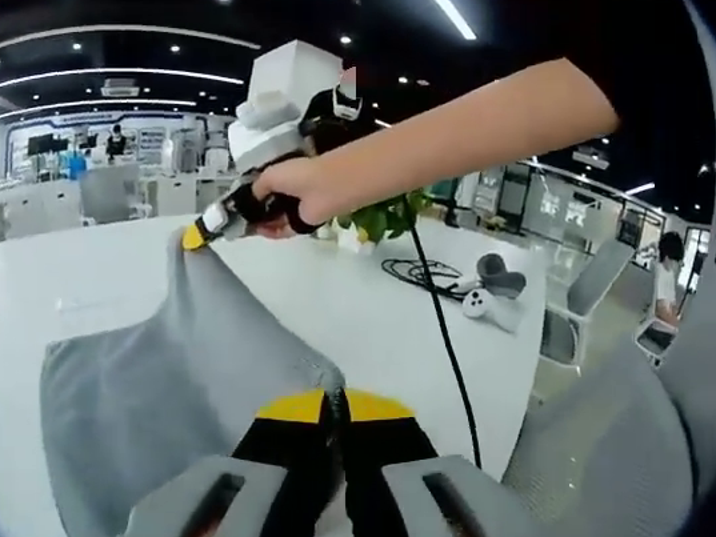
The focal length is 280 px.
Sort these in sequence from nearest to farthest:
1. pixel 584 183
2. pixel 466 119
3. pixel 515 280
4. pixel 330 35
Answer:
pixel 466 119
pixel 515 280
pixel 330 35
pixel 584 183

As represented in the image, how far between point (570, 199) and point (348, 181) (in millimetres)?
6277

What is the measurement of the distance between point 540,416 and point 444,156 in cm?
35.1

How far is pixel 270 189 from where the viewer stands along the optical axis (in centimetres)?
24.0

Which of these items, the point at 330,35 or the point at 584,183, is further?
the point at 584,183

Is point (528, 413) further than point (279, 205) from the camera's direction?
Yes

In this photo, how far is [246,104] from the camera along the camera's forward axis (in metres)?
0.217

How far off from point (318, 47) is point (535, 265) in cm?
389.6

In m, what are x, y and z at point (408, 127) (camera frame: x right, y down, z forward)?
(0.037, -0.102, 0.185)

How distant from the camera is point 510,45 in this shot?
2.180m

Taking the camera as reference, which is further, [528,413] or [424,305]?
[424,305]

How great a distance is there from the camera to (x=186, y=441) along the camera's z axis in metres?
0.190

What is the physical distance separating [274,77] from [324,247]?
11.037ft

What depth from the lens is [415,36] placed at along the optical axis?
2.563m

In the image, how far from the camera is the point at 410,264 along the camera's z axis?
0.831 m

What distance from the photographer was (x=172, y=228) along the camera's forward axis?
0.771m

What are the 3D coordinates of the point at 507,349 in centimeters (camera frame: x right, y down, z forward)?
(27.8, 15.2, 45.9)

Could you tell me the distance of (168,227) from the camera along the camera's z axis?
2.565 ft

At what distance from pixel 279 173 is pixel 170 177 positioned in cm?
261.9

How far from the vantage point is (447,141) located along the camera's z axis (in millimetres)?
175

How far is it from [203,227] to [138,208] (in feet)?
7.521

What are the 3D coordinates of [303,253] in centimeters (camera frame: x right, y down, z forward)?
(-14.9, -4.0, 76.1)

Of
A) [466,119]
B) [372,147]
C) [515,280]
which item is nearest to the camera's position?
[466,119]
